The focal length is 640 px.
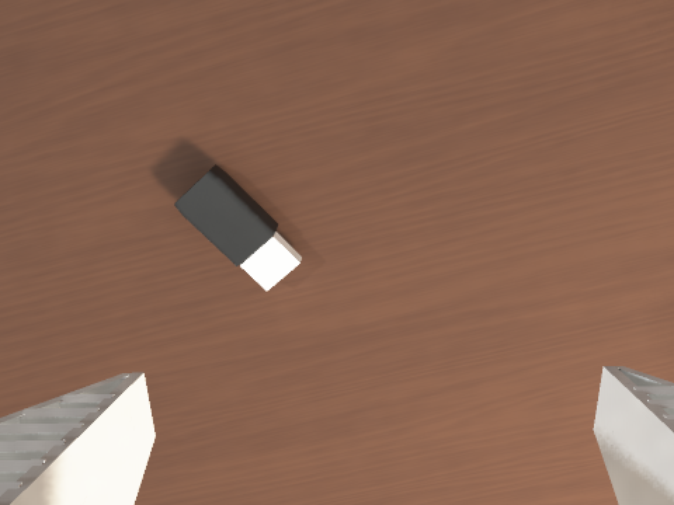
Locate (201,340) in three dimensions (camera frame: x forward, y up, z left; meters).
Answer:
(0.331, -0.045, 0.069)

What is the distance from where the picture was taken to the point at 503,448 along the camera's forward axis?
34.4cm

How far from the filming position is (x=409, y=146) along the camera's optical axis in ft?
0.93

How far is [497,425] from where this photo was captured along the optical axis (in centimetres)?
33.9

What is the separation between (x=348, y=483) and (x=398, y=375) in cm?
7.7

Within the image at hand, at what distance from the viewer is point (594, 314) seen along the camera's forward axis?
1.015 feet

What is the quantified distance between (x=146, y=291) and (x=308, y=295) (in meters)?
0.08

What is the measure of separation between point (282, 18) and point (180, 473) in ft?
0.82

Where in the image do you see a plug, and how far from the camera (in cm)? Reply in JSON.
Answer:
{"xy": [238, 227], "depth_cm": 28.9}

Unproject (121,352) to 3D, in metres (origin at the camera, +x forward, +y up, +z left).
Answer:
(0.337, -0.052, 0.110)

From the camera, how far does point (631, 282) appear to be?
301 mm

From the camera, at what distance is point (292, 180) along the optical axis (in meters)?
0.29

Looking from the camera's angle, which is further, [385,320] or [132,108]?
[385,320]

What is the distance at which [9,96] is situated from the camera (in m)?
0.29

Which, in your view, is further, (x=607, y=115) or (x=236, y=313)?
(x=236, y=313)

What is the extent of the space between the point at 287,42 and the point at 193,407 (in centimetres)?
19.6

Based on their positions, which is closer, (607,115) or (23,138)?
(607,115)

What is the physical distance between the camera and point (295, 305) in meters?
0.32
